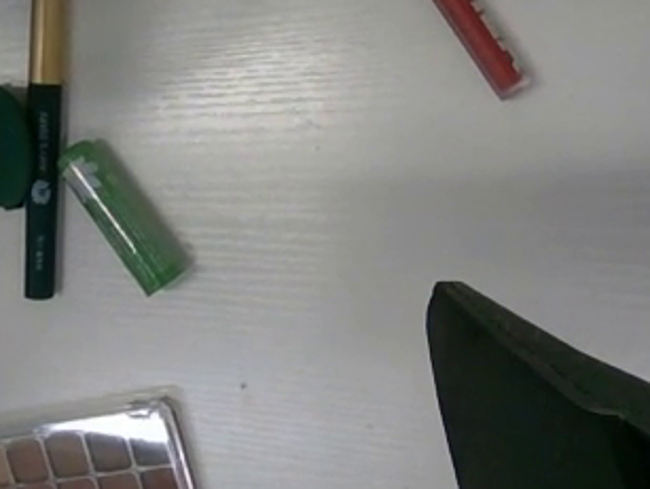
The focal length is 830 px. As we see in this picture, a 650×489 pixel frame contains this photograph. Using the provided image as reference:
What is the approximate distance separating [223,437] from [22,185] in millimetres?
135

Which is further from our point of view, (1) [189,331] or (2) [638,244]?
(1) [189,331]

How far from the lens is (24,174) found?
0.330 m

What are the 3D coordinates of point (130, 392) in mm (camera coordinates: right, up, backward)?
(-85, -64, -356)

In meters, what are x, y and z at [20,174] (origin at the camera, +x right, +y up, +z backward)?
(-0.126, 0.029, -0.331)

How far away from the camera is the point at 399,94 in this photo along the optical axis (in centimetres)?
31.2

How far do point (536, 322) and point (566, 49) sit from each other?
9.9 centimetres

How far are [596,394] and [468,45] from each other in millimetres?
218

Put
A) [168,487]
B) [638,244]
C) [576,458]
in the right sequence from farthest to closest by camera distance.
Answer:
1. [168,487]
2. [638,244]
3. [576,458]

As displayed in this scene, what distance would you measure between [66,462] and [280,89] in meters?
0.190

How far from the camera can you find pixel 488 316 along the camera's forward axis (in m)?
0.126

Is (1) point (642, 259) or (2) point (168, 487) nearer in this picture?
(1) point (642, 259)

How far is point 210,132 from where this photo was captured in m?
0.327

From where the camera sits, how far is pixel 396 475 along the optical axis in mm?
341

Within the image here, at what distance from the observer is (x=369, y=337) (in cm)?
33.2

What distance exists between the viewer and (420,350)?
0.330 meters

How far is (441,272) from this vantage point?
0.323 metres

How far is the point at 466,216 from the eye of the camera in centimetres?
31.7

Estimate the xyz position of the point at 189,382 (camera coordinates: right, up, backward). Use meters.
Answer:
(-0.058, -0.058, -0.350)

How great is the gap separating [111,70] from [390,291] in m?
0.143

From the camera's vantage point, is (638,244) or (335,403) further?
(335,403)

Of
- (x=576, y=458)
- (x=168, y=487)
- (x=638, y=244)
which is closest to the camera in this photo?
(x=576, y=458)

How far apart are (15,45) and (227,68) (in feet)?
0.311
